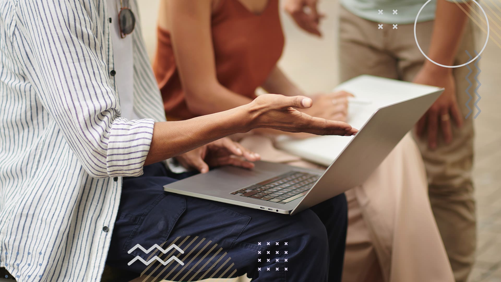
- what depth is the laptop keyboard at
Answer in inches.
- 36.7 in.
